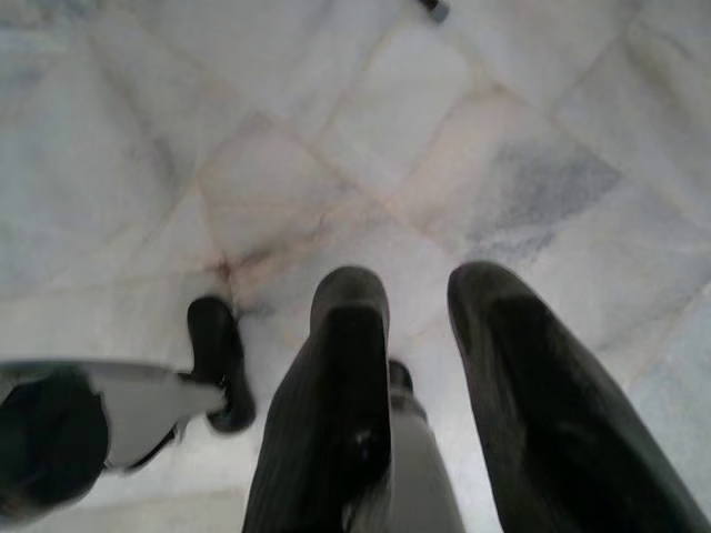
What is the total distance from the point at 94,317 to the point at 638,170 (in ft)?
2.79

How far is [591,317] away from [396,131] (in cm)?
39.9

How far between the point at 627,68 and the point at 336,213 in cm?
49.9

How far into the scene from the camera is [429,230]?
0.66 m

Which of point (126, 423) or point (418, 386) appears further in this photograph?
point (418, 386)

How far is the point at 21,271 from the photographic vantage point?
27.18 inches

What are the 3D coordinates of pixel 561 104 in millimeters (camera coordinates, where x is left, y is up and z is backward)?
(-319, 236, -669)

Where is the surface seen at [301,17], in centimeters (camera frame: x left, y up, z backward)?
(8.1, 38.8, -70.6)

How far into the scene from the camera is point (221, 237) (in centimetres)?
67.5

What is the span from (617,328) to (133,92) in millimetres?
825

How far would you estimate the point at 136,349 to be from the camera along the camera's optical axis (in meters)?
0.67

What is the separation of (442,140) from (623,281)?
1.107 ft

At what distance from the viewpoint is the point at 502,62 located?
0.68 m

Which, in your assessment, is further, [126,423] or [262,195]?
[262,195]

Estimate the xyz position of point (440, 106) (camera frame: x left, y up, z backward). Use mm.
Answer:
(-135, 237, -679)

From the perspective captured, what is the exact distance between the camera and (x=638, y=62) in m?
0.67

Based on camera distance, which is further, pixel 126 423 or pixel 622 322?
pixel 622 322

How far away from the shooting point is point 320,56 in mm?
698

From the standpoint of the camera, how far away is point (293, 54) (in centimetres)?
70.1

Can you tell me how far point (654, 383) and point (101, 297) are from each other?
83.0cm

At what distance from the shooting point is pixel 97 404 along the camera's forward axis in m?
0.32
